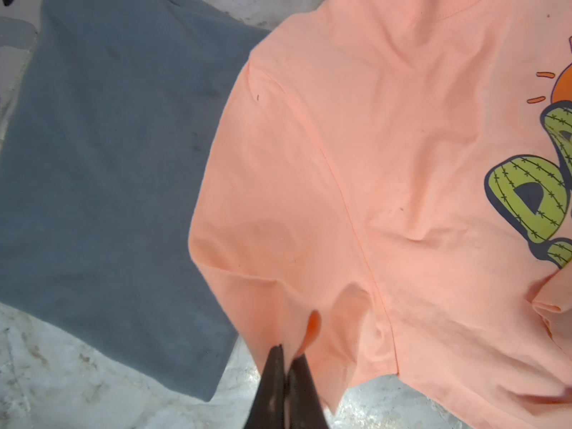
Prompt: I'd like to know the distance between pixel 161,212 and the folded slate-grey t-shirt seen at 100,148. (Unit: mm) Just the number.
Response: 61

Prompt: Quick one: depth of pixel 4,63? (Unit: mm) Just the number.
Response: 234

Prompt: Let me know the depth of the folded slate-grey t-shirt seen at 100,148. (Unit: mm) Just the number.
Response: 178

Prompt: Tell me how far it is between pixel 550,84 and pixel 280,351. (Unit: mm) Just the number.
Response: 311

Prompt: Which sits further from the lens, pixel 280,351 or pixel 228,99?
Response: pixel 228,99

Prompt: What's the 3D distance pixel 4,63 to pixel 228,99? (Unit: mm) Just the number.
Response: 228

Prompt: Is pixel 76,323 more distant from the camera than 100 mm? Return a boolean.
Response: True

